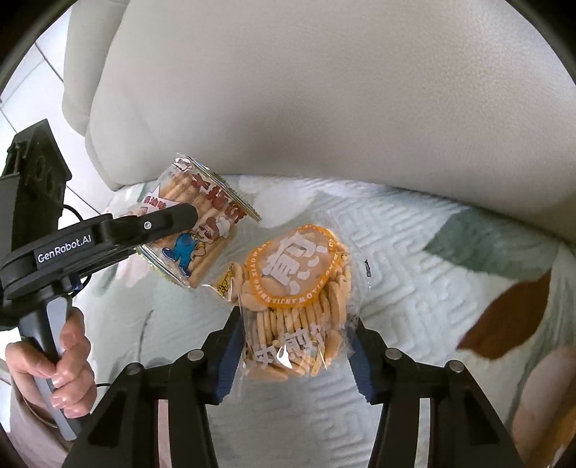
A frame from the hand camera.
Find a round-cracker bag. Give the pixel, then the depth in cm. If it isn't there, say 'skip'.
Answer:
(x=298, y=302), 10.5 cm
